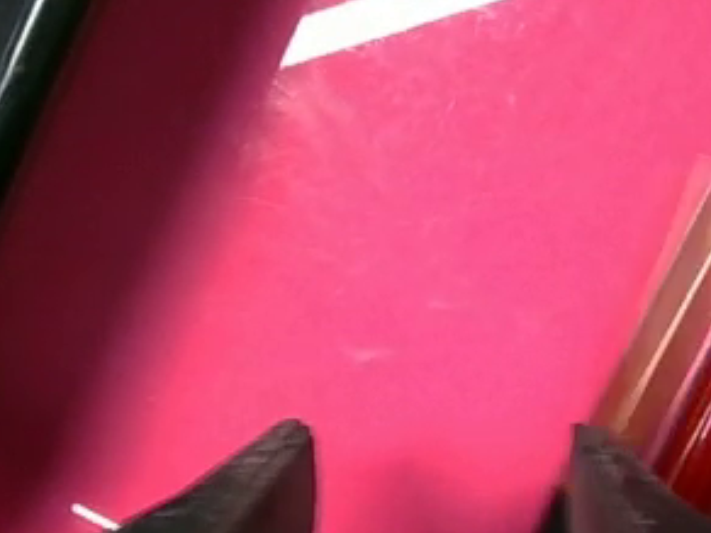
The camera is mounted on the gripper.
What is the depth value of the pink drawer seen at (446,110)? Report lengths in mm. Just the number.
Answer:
176
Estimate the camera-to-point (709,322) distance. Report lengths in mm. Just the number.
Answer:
164
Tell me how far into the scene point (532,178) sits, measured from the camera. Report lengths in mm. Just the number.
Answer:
173
